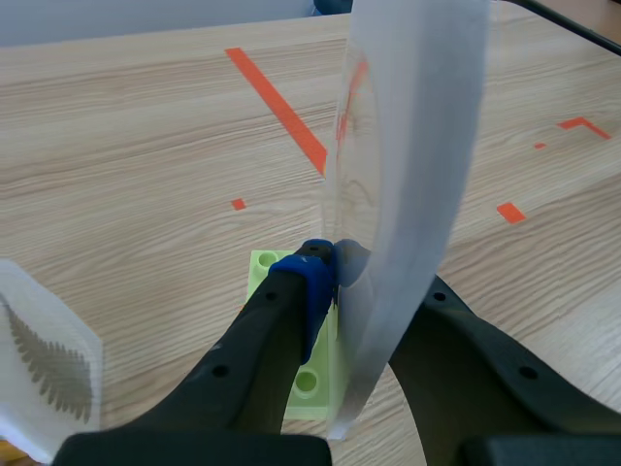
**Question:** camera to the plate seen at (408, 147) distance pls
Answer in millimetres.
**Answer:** approximately 57 mm

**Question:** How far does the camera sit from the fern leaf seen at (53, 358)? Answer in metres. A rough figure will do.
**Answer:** approximately 0.15 m

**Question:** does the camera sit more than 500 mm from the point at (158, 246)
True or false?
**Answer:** false

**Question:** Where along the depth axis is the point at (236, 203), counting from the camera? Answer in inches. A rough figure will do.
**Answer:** approximately 11 in

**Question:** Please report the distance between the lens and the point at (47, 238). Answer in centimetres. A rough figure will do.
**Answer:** approximately 24 cm

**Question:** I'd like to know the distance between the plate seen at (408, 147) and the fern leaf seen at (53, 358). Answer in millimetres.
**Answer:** approximately 168 mm

